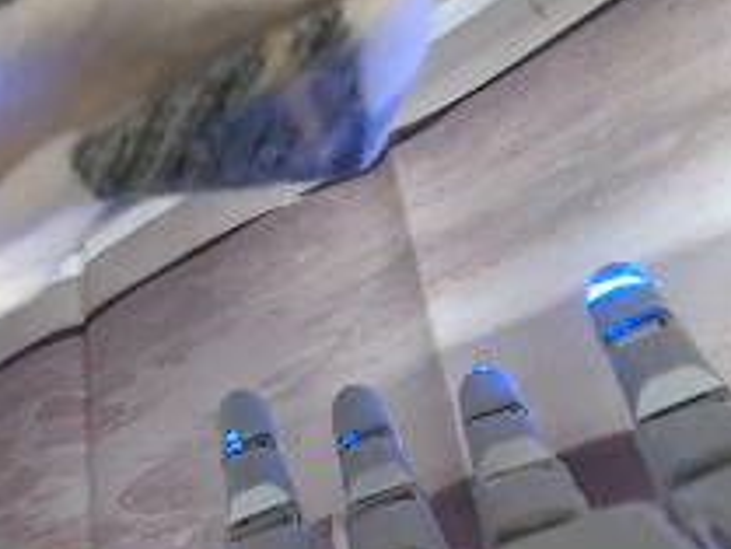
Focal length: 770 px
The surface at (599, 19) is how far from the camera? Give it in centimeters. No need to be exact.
About 38 cm.
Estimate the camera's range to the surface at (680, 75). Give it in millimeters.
That's 358 mm.
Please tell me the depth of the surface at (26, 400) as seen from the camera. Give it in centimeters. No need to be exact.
Depth: 49 cm.
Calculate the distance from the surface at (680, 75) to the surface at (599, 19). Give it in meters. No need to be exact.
That's roughly 0.05 m.
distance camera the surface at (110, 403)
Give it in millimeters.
457 mm from the camera.
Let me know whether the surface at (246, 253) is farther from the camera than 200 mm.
yes
